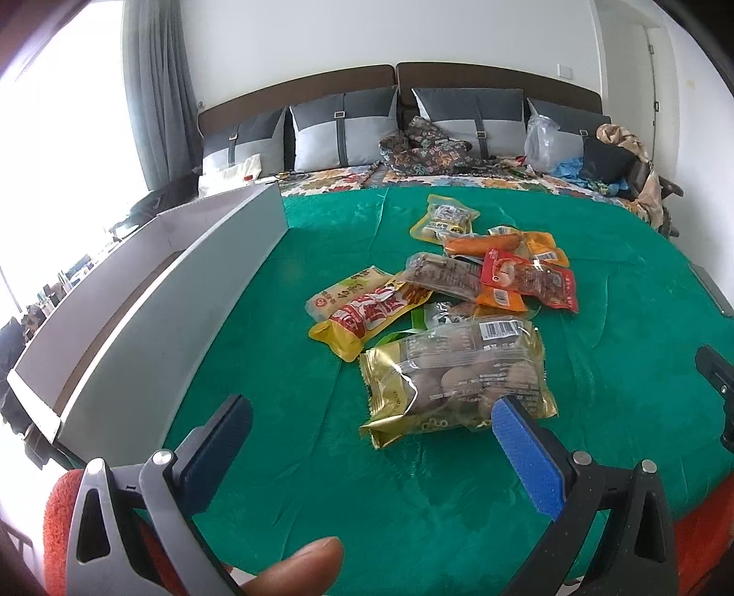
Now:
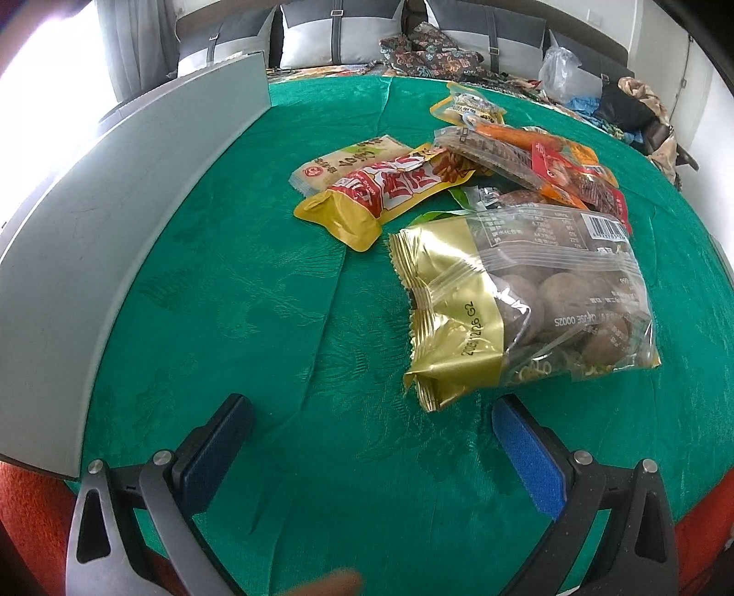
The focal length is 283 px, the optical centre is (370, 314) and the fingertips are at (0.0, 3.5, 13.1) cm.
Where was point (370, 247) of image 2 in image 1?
[356, 358]
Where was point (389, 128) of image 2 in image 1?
[377, 254]
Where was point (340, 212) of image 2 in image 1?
[336, 336]
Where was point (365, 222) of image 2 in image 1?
[352, 343]
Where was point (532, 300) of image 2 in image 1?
[430, 386]
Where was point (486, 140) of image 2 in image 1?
[437, 266]
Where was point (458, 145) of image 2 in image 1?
[412, 279]
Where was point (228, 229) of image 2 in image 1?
[263, 342]
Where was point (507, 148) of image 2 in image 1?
[460, 266]
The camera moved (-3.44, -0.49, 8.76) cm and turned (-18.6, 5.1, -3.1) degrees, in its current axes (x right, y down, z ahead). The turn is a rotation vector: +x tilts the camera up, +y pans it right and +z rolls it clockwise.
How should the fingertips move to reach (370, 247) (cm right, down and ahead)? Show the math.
Match in image 1: (356, 358)
Lens distortion: small
Without the rotation = (356, 358) rotated by (18.6, -5.1, 3.1) degrees = (330, 264)
Parallax in x = 330 - 370 = -40 px
Pixels from centre = 330 - 370 = -40 px
Depth = (focal length · move right - pixels from centre · move ahead) / parallax = (283 · (-3.44) - (-40) · 8.76) / (-40) = (-973.52 - (-350.4)) / (-40) = -623.12 / (-40) = 15.6 cm
Right of the camera = (x - centre x) · depth / focal length = (370 - 370) · 15.6 / 283 = 0.0 cm
Down from the camera = (y - centre y) · depth / focal length = (247 - 314) · 15.6 / 283 = -3.7 cm
Offset = (right, down, depth) - fingertips = (0.0, -3.7, 15.6) - (0.0, 3.5, 13.1) = (0.0, -7.2, 2.5) cm
Would closing now pinch that exact spot? no
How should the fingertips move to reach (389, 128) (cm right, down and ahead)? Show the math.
Match in image 1: (377, 254)
Lens distortion: too large to triangulate
Estimated depth ≈ 25.6 cm
Right of the camera ≈ 2.0 cm
Down from the camera ≈ -20.1 cm
Offset = (right, down, depth) - fingertips = (2.0, -20.1, 25.6) - (0.0, 3.5, 13.1) = (2.0, -23.6, 12.5) cm
Would closing now pinch that exact spot? no
